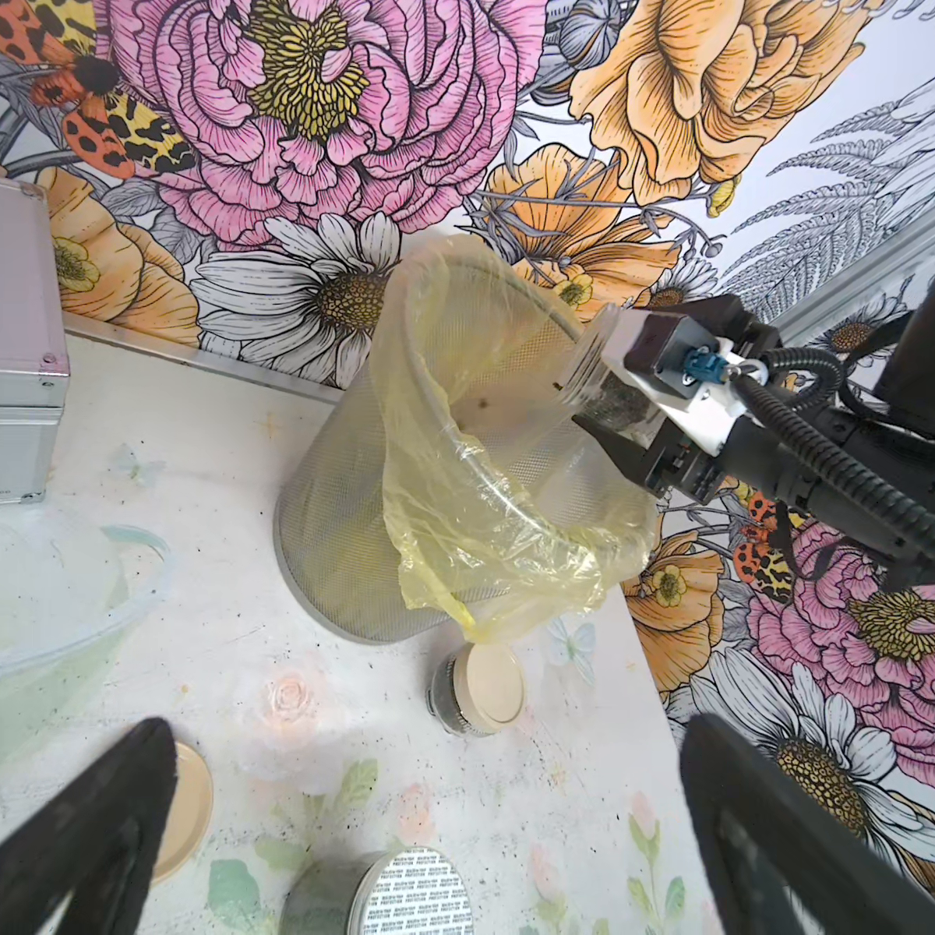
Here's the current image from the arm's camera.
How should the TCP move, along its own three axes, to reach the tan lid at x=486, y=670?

47 mm right, 308 mm down, 294 mm forward

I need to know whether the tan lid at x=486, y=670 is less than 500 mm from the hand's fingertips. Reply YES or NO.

YES

